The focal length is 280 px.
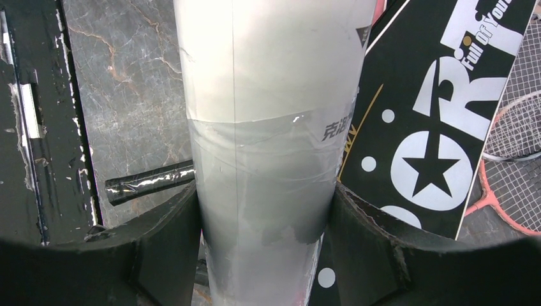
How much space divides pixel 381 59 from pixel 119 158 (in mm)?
343

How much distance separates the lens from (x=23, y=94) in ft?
1.11

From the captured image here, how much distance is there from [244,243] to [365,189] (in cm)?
24.5

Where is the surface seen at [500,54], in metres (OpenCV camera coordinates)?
(0.291, -0.125, 0.343)

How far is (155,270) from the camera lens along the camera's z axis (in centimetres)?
7.9

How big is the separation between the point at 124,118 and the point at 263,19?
0.34 meters

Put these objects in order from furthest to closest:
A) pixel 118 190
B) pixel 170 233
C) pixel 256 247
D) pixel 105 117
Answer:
pixel 105 117 > pixel 118 190 > pixel 256 247 > pixel 170 233

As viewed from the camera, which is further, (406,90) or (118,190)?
(406,90)

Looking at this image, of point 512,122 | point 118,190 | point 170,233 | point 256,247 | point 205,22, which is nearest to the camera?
point 205,22

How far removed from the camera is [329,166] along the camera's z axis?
0.10 meters

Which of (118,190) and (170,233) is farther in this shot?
(118,190)

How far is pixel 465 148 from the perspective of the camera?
0.34m

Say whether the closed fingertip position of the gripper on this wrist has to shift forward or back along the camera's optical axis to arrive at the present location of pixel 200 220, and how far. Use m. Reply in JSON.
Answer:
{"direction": "back", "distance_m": 0.024}

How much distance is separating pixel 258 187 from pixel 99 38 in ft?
1.23

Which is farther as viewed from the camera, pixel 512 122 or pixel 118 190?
pixel 512 122

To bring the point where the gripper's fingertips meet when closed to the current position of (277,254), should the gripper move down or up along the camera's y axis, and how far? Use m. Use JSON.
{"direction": "down", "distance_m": 0.025}

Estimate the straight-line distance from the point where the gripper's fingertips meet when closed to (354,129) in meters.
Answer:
0.21

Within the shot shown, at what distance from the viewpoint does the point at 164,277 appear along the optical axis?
3.37 inches

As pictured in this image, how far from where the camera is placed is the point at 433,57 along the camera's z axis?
333mm

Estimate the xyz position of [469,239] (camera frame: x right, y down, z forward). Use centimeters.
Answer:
(27.1, 11.6, 36.9)

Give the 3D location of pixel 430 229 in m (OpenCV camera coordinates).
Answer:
(0.191, 0.090, 0.324)

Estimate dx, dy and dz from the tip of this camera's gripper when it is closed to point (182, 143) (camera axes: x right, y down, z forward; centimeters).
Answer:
(-10.9, -3.1, 20.2)

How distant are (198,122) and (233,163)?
1.7cm

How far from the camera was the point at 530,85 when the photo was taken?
15.16 inches

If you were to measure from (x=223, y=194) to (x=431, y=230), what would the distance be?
316 mm

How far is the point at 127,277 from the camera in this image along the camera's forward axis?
63mm

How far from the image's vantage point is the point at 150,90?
1.162ft
